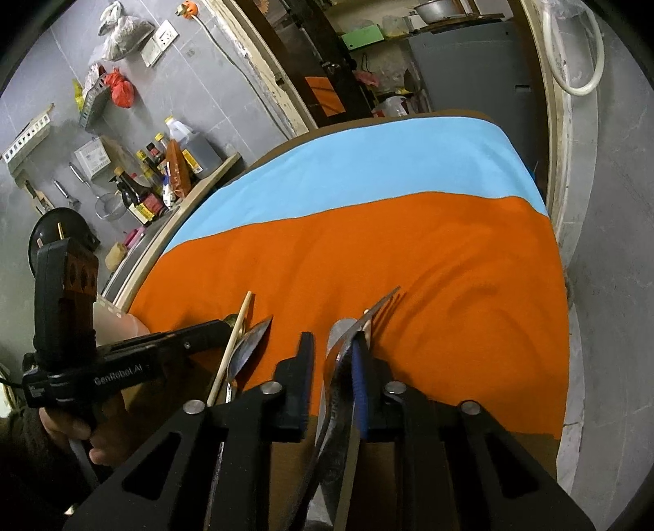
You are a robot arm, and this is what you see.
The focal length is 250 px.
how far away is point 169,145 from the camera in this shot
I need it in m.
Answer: 0.597 meters
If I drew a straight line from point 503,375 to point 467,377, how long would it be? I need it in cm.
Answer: 1.7 centimeters
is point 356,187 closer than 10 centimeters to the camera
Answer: no
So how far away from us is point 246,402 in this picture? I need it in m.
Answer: 0.068 meters
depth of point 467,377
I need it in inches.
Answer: 3.6 inches
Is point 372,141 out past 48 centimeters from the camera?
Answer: no
